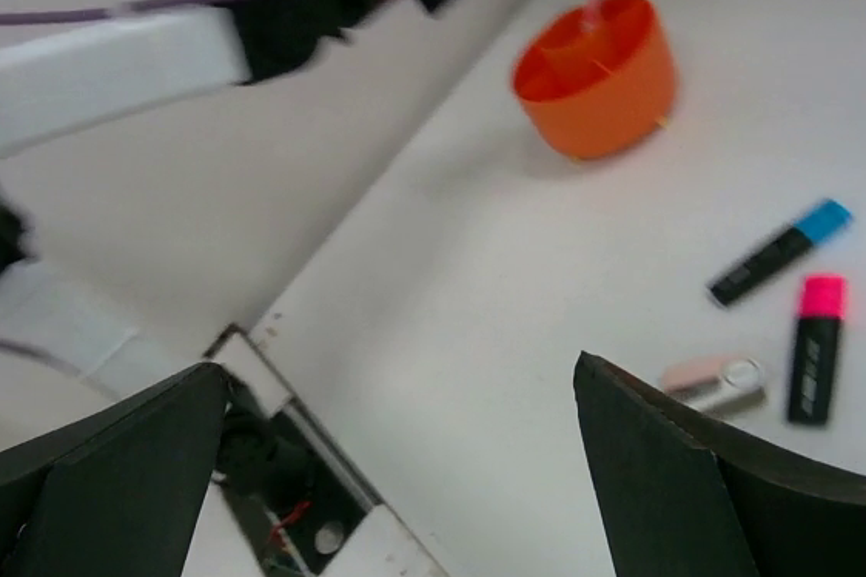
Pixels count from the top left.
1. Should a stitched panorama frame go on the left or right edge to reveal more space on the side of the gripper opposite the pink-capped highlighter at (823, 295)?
left
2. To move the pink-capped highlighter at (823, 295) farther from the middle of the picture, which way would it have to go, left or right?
right
